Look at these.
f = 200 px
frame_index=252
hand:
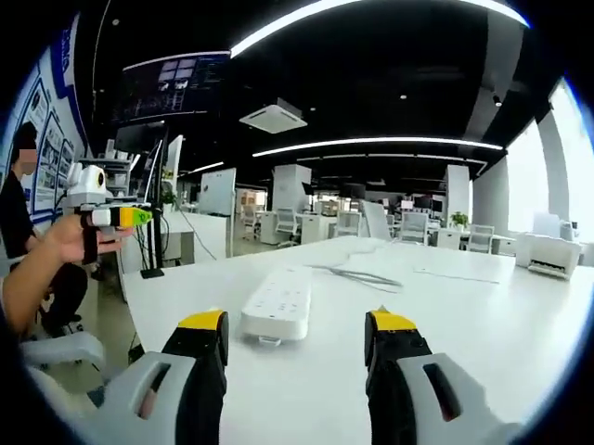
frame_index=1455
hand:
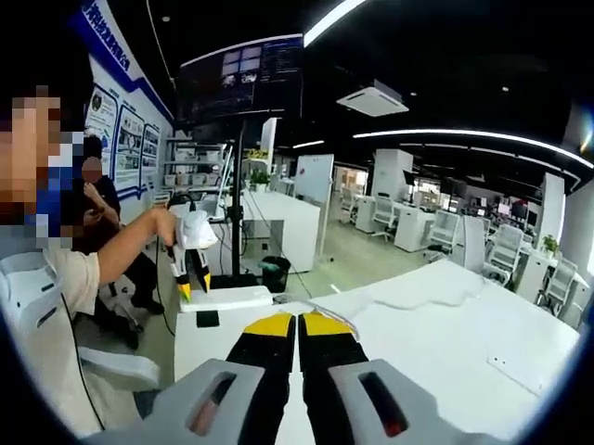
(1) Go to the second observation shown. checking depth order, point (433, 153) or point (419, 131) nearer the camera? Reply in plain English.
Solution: Of point (433, 153) and point (419, 131), the camera is closer to point (419, 131).
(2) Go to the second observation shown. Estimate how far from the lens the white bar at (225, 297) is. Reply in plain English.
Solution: By my estimate, the white bar at (225, 297) is 0.43 m from the camera.
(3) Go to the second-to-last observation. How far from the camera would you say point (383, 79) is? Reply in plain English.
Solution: The camera is separated from point (383, 79) by 2.04 m.
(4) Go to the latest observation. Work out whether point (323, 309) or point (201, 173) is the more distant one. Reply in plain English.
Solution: Looking at point (323, 309) and point (201, 173), the one further back is point (201, 173).
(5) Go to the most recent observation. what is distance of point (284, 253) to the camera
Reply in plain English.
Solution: Looking through the camera, point (284, 253) is about 2.02 m away.
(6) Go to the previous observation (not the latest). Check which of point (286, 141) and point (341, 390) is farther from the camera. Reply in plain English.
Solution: Looking at point (286, 141) and point (341, 390), the one further back is point (286, 141).
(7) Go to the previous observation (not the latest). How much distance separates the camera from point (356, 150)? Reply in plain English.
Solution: The z-distance from the camera to point (356, 150) is 4.98 m.
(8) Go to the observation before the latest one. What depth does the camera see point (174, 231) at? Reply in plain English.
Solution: The camera is separated from point (174, 231) by 1.57 m.
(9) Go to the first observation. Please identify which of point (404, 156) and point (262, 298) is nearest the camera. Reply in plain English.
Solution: The nearer to the camera, of point (404, 156) and point (262, 298), is point (262, 298).
